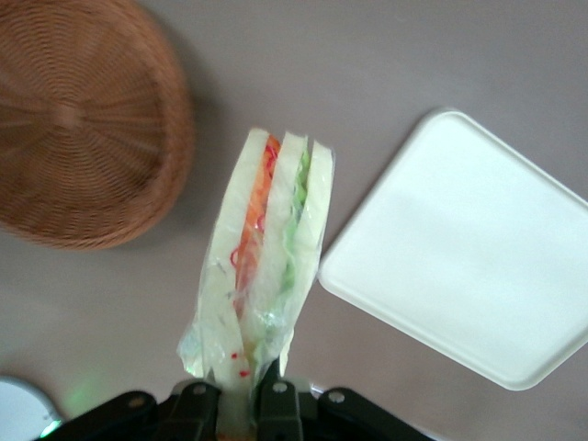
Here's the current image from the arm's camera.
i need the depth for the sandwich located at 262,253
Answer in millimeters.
135 mm
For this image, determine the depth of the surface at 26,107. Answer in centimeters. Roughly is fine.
37 cm
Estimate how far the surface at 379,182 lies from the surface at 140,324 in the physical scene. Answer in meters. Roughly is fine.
0.35 m
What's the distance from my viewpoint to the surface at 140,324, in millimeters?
466 mm
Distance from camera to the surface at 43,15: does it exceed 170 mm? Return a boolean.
true
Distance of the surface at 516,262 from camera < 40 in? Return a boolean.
true
